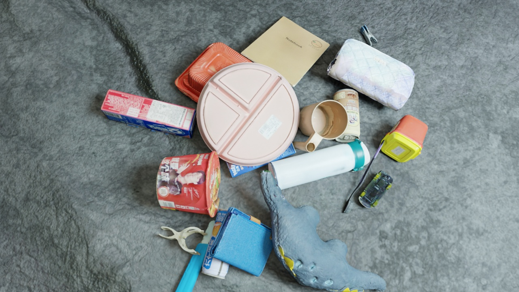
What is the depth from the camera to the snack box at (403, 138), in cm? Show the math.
Edge pixels: (418, 119), (393, 159)
Actual span across the line of sight ≈ 10.8 cm
Apparent span = √((418 − 393)² + (159 − 119)²) = 47 px
Focal length ≈ 370 px
Distance = focal length × actual span / apparent span = 370 × 10.8 / 47 = 85.0 cm
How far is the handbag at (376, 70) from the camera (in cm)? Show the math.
Edge pixels: (337, 53), (411, 93)
Actual span across the line of sight ≈ 20.0 cm
Apparent span = √((411 − 337)² + (93 − 53)²) = 84 px
Distance = focal length × actual span / apparent span = 370 × 20.0 / 84 = 88.1 cm
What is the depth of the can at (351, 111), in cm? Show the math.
Edge pixels: (345, 88), (347, 142)
Actual span across the line of sight ≈ 12.7 cm
Apparent span = √((347 − 345)² + (142 − 88)²) = 54 px
Distance = focal length × actual span / apparent span = 370 × 12.7 / 54 = 87.0 cm
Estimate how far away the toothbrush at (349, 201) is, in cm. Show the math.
Edge pixels: (382, 139), (345, 213)
Actual span across the line of sight ≈ 18.4 cm
Apparent span = √((382 − 345)² + (213 − 139)²) = 83 px
Distance = focal length × actual span / apparent span = 370 × 18.4 / 83 = 82.0 cm
